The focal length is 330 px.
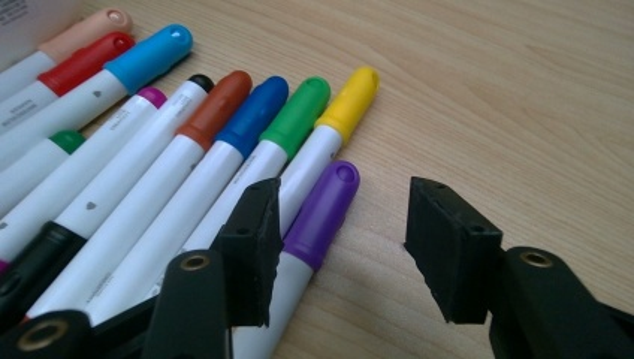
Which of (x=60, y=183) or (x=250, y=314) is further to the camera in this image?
(x=60, y=183)

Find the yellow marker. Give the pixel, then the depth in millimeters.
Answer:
[340, 118], 148 millimeters

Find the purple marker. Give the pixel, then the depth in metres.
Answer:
(317, 225), 0.125 metres

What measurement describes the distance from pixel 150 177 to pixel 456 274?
11.4 centimetres

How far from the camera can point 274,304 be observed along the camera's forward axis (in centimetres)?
11.2

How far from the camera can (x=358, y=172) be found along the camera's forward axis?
138 millimetres

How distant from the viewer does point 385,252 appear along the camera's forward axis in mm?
136

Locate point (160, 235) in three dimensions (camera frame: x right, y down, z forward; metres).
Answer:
(-0.057, 0.020, 0.118)

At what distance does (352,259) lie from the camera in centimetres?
13.4

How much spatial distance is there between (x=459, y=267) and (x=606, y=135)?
0.543ft

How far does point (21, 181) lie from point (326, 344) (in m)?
0.133

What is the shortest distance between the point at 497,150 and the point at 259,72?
13.2 centimetres

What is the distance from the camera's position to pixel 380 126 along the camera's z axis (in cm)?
16.7

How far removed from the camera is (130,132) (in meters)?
0.140

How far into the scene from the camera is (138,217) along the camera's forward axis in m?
0.121

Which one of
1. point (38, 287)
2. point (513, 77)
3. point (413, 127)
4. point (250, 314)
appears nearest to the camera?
point (250, 314)

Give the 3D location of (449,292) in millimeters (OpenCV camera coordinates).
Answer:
(31, 26, 75)

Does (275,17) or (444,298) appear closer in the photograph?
(444,298)

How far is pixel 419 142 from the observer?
0.536 feet
